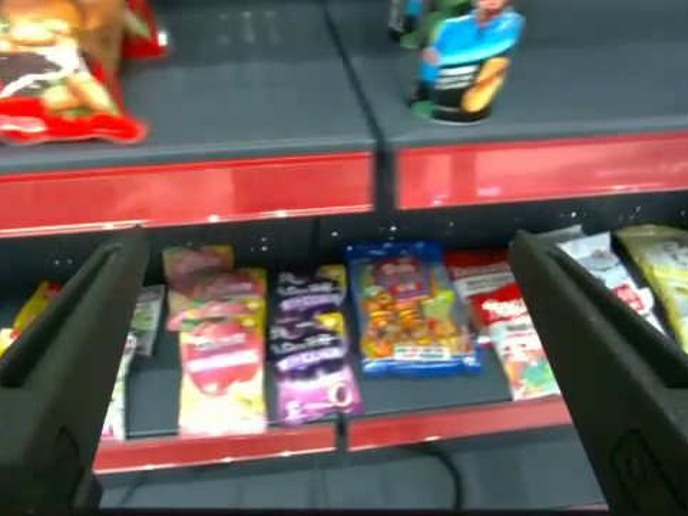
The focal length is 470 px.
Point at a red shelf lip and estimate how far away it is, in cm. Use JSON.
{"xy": [601, 165], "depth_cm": 32.1}
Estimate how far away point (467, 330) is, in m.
0.683
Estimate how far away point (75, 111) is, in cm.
31.3
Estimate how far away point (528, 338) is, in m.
0.667
